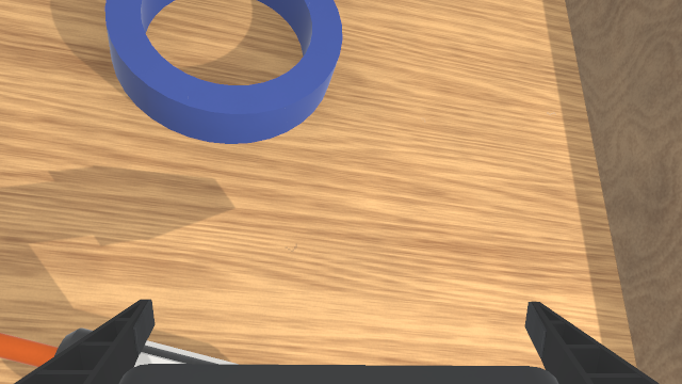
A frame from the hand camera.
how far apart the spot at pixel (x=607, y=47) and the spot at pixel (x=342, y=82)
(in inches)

12.6 in.

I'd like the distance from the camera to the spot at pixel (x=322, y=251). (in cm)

25.5 cm.

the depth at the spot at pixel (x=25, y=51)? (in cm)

26.4 cm.

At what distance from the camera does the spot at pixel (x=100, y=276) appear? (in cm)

22.9 cm.

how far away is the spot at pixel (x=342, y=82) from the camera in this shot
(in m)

0.298 m.

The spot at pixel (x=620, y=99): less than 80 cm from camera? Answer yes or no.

Yes.

